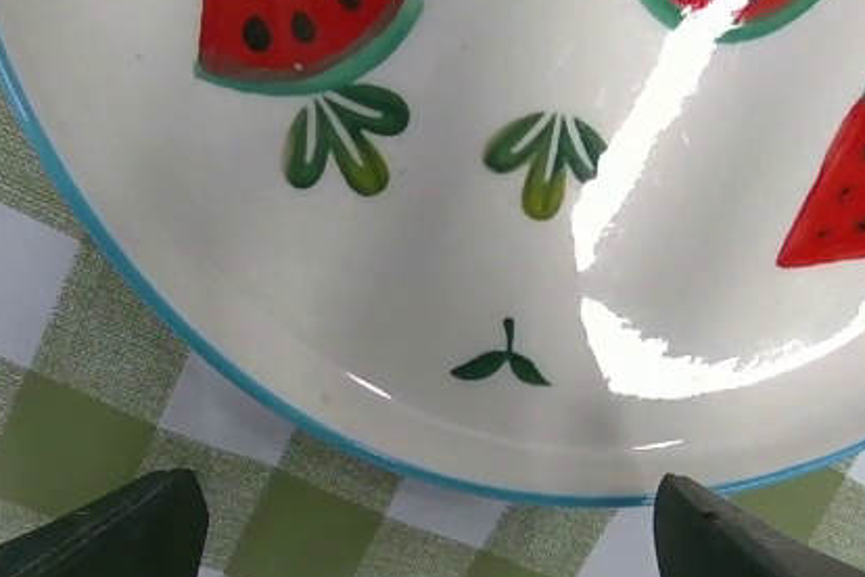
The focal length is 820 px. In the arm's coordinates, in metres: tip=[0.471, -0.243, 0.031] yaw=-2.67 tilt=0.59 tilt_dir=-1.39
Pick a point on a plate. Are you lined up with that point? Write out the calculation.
Plate: at (558, 195)
Spot straight below the gripper: (424, 485)
Gap right in the image ≈ 0.025 m
Gap up in the image ≈ 0.051 m
Image right, in the arm's axes = (cos(yaw), sin(yaw)) = (cos(-2.67), sin(-2.67)) = (-0.891, -0.454)
Image up, in the arm's axes = (-sin(yaw), cos(yaw)) = (0.454, -0.891)
Move = gap right × image right + gap up × image up = 0.025 × (-0.891, -0.454) + 0.051 × (0.454, -0.891) = (0.001, -0.057) m
Goal = tip + move = (0.471, -0.243) + (0.001, -0.057) = (0.472, -0.300) m
Distance to move = √(0.001² + (-0.057)²) = 0.057 m
Lined up (within 0.02 m)? 0.057 ≥ 0.02, so no
